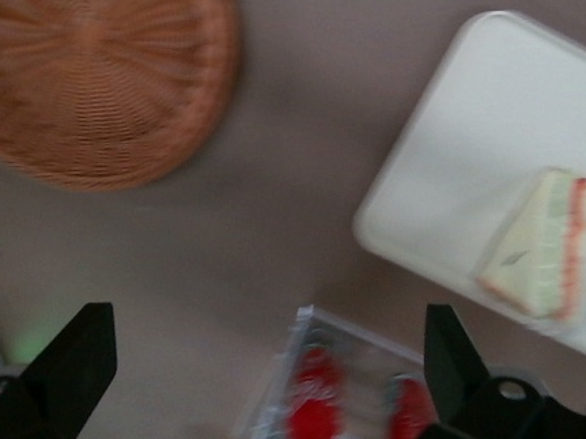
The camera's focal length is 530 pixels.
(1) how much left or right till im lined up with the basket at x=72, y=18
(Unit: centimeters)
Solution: left: 21.5
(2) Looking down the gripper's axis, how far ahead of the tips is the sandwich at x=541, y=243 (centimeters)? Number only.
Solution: 29.4
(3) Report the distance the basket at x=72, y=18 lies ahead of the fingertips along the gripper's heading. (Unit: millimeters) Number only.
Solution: 360
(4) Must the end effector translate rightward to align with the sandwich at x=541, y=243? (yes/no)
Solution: yes
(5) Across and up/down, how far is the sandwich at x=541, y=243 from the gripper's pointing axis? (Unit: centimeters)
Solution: right: 21.8, then down: 8.9
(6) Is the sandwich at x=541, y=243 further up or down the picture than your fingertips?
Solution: up
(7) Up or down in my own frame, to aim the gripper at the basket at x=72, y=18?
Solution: up
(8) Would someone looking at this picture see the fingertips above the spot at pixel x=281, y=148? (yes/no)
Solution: no
